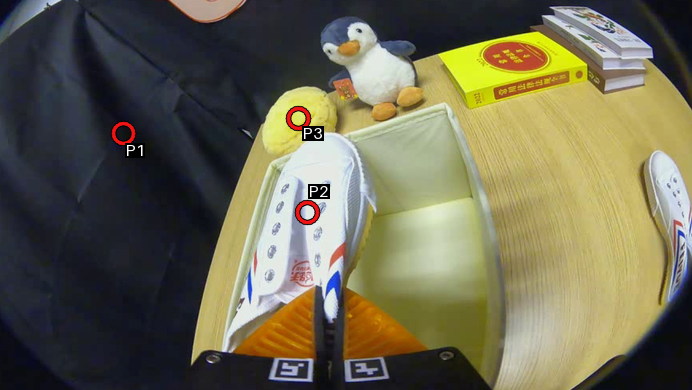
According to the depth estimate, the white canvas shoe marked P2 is 6.7 inches from the camera.
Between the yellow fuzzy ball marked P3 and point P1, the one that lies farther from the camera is point P1.
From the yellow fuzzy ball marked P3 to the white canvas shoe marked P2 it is 12.8 inches.
